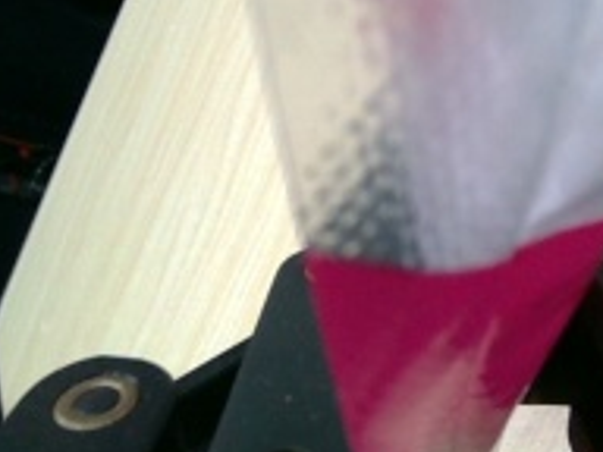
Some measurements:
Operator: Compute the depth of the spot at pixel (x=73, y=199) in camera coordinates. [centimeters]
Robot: The spot at pixel (x=73, y=199) lies at roughly 47.8 cm from the camera.
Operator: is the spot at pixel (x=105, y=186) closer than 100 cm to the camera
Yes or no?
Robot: yes
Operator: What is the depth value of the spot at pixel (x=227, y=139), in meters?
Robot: Looking through the camera, the spot at pixel (x=227, y=139) is about 0.315 m away.
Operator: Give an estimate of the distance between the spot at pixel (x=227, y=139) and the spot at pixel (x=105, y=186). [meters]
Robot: Between the spot at pixel (x=227, y=139) and the spot at pixel (x=105, y=186), the distance is 0.147 m.
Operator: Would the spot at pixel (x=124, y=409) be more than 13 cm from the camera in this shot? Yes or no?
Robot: no
